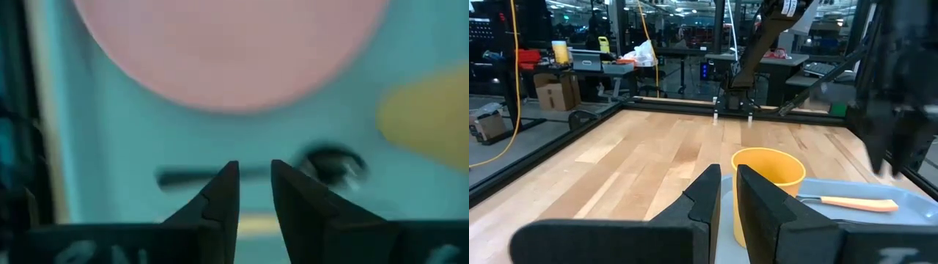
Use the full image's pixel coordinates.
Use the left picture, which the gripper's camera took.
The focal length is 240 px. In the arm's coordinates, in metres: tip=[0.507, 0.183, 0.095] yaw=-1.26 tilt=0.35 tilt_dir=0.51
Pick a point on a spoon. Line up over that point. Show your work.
Spoon: at (333, 163)
Spot straight below the gripper: (254, 152)
Error right in the image ~ 0.066 m
Error up in the image ~ -0.008 m
Image right, in the arm's axes = (cos(yaw), sin(yaw)) = (cos(-1.26), sin(-1.26)) = (0.306, -0.952)
Image up, in the arm's axes = (-sin(yaw), cos(yaw)) = (0.952, 0.306)
Move = error right * image right + error up * image up = 0.066 * (0.306, -0.952) + (-0.008) * (0.952, 0.306) = (0.013, -0.065) m
Goal = tip + move = (0.507, 0.183) + (0.013, -0.065) = (0.520, 0.118) m
Length of the move = sqrt(0.013**2 + (-0.065)**2) = 0.066 m
Lined up before moving (within 0.02 m)? 0.066 >= 0.02, so no
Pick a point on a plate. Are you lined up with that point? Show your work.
Plate: at (228, 44)
Spot straight below the gripper: (254, 152)
Error right in the image ~ -0.022 m
Error up in the image ~ 0.090 m
Image right, in the arm's axes = (cos(yaw), sin(yaw)) = (cos(-1.26), sin(-1.26)) = (0.306, -0.952)
Image up, in the arm's axes = (-sin(yaw), cos(yaw)) = (0.952, 0.306)
Move = error right * image right + error up * image up = -0.022 * (0.306, -0.952) + 0.090 * (0.952, 0.306) = (0.079, 0.048) m
Goal = tip + move = (0.507, 0.183) + (0.079, 0.048) = (0.586, 0.231) m
Length of the move = sqrt(0.079**2 + 0.048**2) = 0.092 m
Lined up (within 0.02 m)? 0.092 >= 0.02, so no
